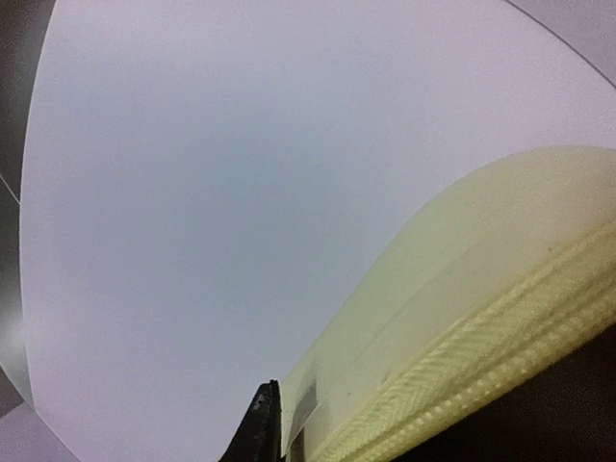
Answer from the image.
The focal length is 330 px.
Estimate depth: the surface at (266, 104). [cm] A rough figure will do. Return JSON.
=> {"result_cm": 19}
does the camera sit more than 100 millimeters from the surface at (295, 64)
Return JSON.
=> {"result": true}
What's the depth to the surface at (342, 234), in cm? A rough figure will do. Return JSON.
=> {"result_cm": 19}
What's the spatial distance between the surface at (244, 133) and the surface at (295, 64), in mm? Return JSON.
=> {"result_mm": 54}
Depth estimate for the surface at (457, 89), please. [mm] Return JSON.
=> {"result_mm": 153}
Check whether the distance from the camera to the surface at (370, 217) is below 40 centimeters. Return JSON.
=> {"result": true}
